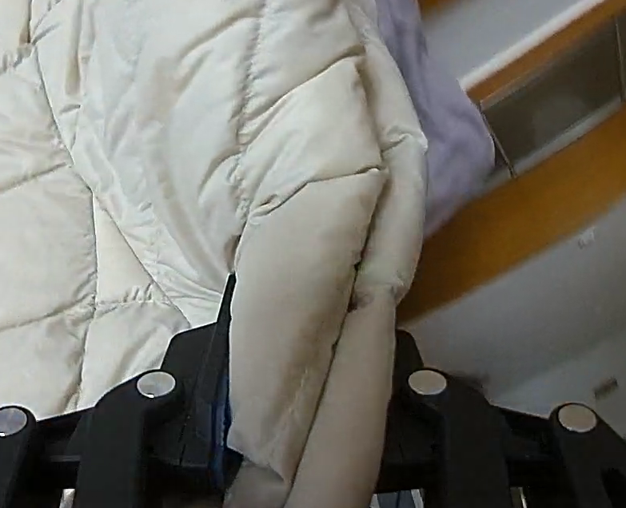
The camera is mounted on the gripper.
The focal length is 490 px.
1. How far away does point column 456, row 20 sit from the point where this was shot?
648 mm
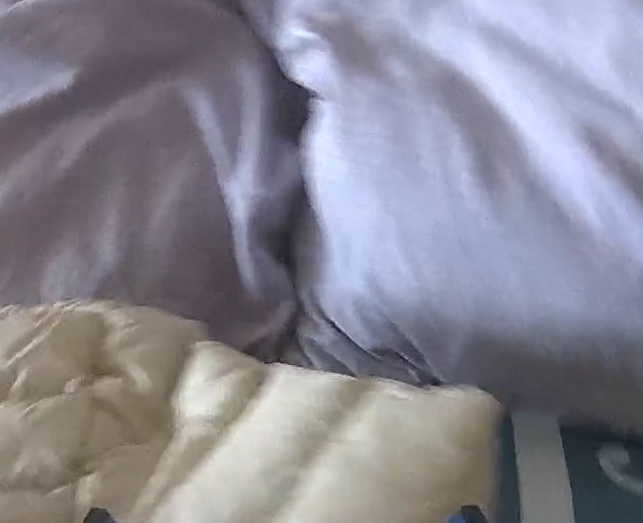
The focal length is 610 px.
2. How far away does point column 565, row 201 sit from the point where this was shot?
266 mm
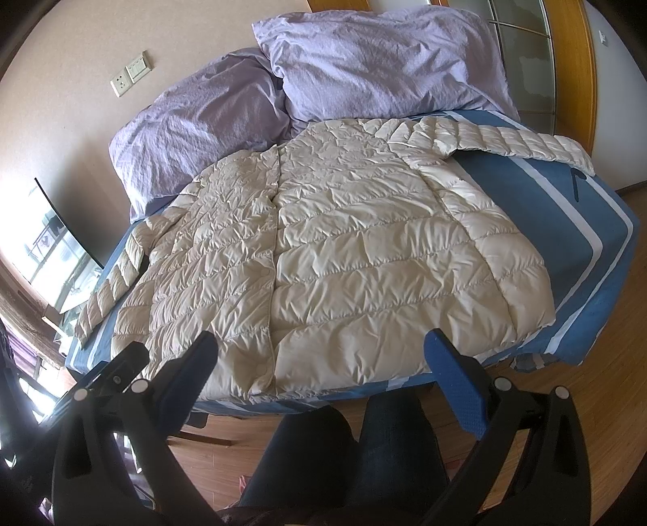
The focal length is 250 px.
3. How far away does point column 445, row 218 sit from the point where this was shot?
230 mm
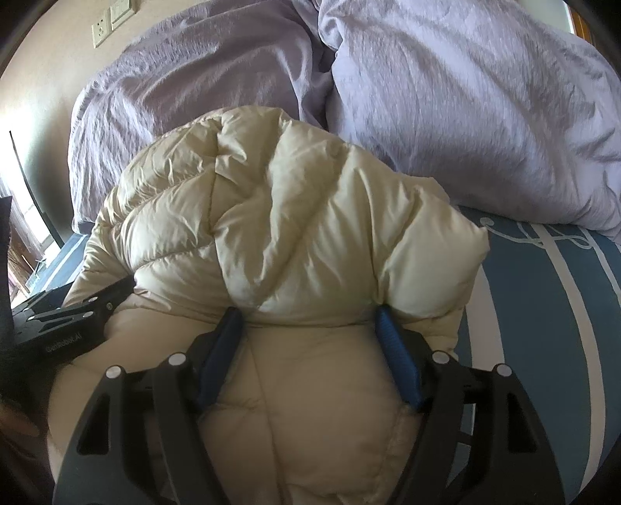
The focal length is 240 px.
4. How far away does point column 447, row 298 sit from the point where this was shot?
91 mm
